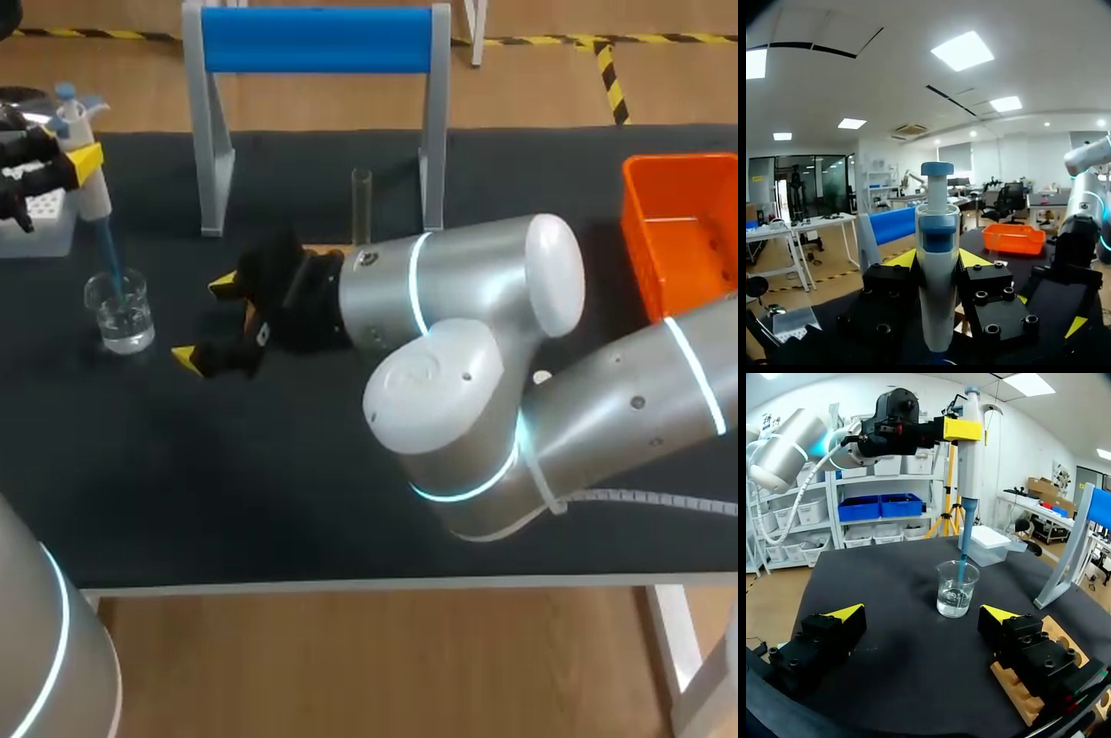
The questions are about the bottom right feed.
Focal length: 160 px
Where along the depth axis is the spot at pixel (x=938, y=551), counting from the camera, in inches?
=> Approximately 18.7 inches.
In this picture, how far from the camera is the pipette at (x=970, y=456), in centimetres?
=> 14.8 centimetres from the camera.
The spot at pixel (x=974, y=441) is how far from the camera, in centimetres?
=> Depth: 13.6 centimetres.
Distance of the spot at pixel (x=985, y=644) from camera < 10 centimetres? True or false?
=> false
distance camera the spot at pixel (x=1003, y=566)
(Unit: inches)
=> I'd say 16.2 inches.
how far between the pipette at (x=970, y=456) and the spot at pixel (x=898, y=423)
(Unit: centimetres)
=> 9.7 centimetres or so.
